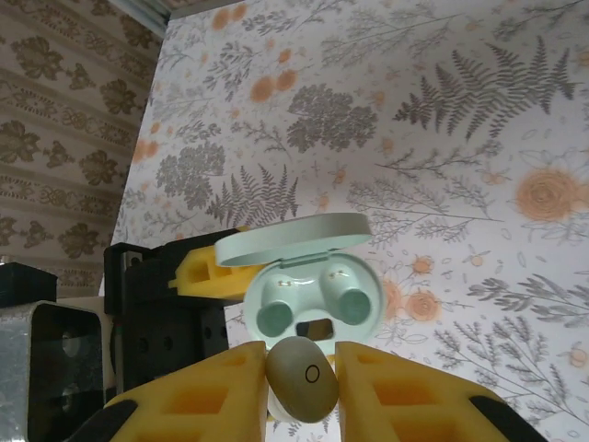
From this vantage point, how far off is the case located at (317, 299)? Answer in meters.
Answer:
0.146 m
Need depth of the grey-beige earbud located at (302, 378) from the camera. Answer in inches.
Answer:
3.3 in
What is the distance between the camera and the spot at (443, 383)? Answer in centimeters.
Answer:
6.7 cm
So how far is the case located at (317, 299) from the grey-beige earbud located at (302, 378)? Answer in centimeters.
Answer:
6.3 cm
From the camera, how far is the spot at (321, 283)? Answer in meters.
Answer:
0.148 m
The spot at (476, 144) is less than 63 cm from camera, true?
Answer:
yep
